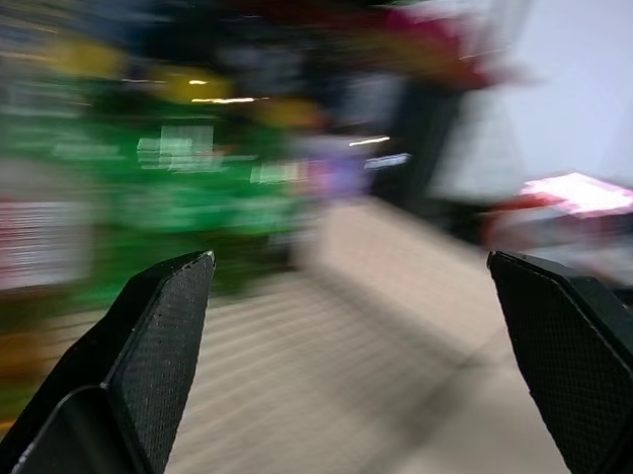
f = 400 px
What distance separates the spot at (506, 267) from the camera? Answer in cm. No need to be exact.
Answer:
Approximately 9cm.
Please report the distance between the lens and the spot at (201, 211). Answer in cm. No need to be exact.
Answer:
Roughly 25cm from the viewpoint.
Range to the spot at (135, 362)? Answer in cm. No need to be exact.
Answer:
Estimated at 6cm.
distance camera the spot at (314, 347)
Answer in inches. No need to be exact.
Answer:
Looks like 11in.
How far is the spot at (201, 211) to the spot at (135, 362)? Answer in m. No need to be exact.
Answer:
It's about 0.19m.
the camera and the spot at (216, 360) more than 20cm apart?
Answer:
Yes
